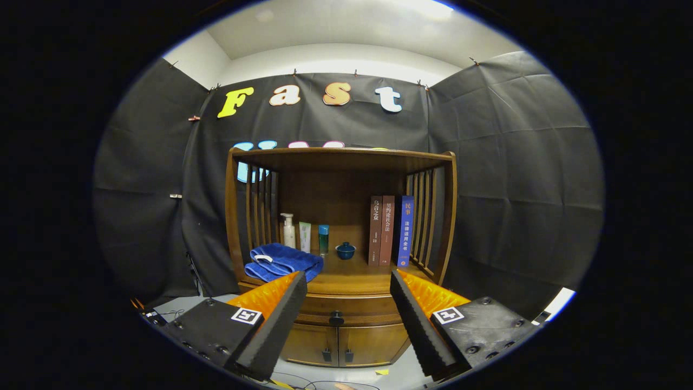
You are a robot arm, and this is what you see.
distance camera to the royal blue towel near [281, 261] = 427mm.
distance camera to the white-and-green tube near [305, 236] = 626mm.
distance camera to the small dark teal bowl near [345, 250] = 598mm.
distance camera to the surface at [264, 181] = 559mm.
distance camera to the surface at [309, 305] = 370mm.
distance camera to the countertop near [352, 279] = 461mm.
